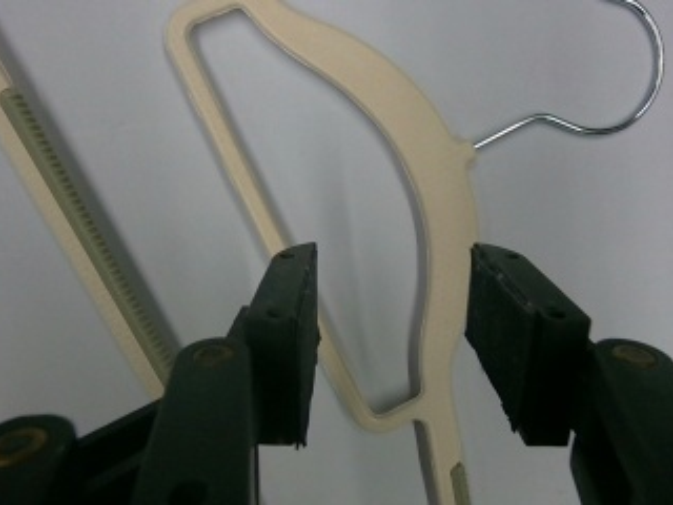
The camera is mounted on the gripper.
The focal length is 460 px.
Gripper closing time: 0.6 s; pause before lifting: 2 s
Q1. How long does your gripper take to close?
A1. 0.6 s

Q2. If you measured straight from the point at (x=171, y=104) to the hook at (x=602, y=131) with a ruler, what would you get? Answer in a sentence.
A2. As the crow flies, the point at (x=171, y=104) to the hook at (x=602, y=131) is 5.7 inches.

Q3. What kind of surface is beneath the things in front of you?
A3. They are on a plain, smooth, pale grey surface.

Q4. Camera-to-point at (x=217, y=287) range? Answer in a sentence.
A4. From the lens, the point at (x=217, y=287) is about 6.2 inches away.

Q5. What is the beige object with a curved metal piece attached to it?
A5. It is a clothes hanger.

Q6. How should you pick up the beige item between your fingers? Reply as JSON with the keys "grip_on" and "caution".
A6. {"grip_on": "the wide curved beige frame", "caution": "close gently and keep the metal part from snagging"}

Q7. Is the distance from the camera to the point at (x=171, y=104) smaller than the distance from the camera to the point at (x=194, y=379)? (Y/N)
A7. N

